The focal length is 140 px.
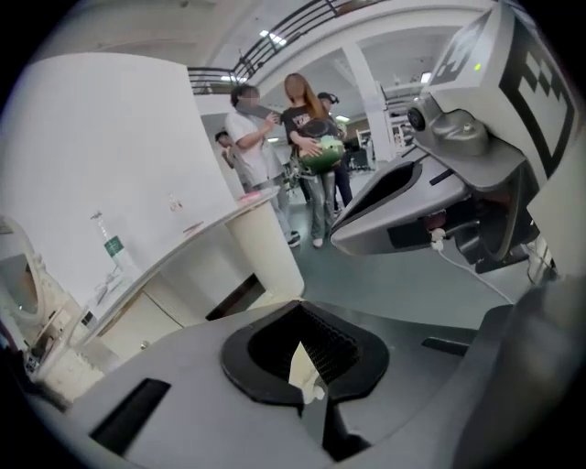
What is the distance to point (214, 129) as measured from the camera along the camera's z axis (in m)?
2.187

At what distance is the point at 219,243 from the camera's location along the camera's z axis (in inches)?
38.37

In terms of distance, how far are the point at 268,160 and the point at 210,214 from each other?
2.315ft

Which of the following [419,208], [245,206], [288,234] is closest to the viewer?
[419,208]

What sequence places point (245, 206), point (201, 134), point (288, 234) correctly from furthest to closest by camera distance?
point (288, 234) > point (201, 134) > point (245, 206)

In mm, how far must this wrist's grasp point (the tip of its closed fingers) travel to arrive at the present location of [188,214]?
947

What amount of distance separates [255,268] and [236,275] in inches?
17.31

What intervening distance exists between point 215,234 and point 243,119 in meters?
1.014

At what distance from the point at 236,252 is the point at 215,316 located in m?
0.560

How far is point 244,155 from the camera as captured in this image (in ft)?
3.501

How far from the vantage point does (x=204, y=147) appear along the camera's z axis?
2.523 ft

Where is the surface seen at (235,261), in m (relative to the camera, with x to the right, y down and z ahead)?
(-0.492, 0.221, 1.087)

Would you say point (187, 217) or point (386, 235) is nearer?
point (386, 235)

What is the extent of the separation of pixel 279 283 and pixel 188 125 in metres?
1.218

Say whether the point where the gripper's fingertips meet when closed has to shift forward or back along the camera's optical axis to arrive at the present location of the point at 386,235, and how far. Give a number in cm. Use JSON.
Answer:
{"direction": "back", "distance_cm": 3.1}

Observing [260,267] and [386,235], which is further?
[260,267]

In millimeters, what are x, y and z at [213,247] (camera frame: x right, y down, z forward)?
(-604, 95, 940)

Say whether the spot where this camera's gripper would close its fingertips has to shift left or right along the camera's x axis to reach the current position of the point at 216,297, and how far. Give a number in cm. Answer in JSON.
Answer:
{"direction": "left", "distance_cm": 63.2}

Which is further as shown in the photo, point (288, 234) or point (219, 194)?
point (288, 234)

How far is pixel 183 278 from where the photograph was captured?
0.765m

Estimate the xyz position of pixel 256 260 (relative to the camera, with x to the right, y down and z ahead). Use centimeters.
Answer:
(-21.0, 14.2, 74.1)

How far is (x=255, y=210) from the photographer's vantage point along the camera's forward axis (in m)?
0.630

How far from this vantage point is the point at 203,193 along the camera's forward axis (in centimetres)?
81.0

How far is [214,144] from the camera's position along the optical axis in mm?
2425

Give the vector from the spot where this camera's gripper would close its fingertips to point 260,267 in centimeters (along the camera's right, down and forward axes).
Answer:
(-20.3, 12.9, 64.9)

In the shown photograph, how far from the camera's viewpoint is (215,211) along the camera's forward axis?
2.904 feet

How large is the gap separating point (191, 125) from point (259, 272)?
1.096m
